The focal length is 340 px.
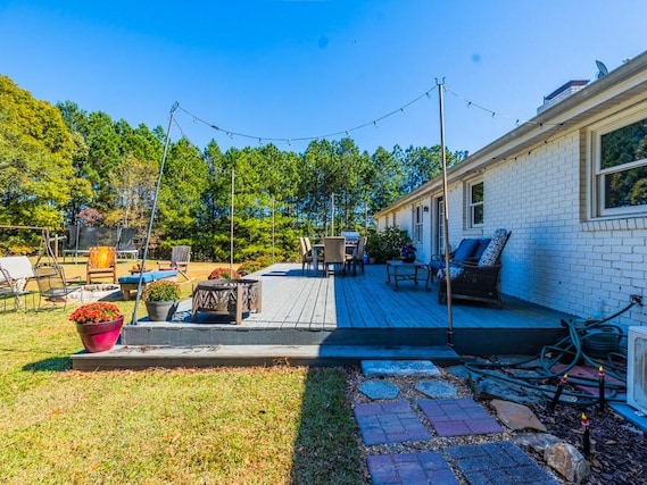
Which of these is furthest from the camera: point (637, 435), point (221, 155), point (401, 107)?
point (221, 155)

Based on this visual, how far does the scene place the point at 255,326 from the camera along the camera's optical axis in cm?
347

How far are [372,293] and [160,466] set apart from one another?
4008 millimetres

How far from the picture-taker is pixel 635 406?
2.22 m

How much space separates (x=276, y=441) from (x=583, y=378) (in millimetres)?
2482

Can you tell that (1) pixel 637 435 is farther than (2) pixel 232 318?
No

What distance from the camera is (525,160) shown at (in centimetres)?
496

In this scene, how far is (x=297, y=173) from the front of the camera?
2302cm

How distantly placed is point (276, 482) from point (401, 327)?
202cm

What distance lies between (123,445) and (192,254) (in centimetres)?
1831

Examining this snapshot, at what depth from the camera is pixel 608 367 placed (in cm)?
291

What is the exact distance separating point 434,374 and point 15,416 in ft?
10.4

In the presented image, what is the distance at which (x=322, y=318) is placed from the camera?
3746mm

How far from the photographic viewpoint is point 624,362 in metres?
3.03

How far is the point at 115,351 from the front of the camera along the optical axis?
3.32 m

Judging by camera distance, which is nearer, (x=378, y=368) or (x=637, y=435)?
(x=637, y=435)

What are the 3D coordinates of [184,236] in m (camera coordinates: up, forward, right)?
(0.31, 19.10, -7.77)

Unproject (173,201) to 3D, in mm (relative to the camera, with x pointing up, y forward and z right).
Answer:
(2256, 18822, -8284)

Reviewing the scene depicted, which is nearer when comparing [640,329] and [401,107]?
[640,329]

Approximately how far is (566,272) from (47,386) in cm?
547

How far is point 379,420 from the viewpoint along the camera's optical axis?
220 centimetres

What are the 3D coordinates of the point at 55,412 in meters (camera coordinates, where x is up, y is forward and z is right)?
(-1.22, 2.44, -1.91)

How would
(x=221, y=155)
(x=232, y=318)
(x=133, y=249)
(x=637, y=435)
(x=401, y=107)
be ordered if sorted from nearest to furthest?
(x=637, y=435), (x=232, y=318), (x=401, y=107), (x=133, y=249), (x=221, y=155)
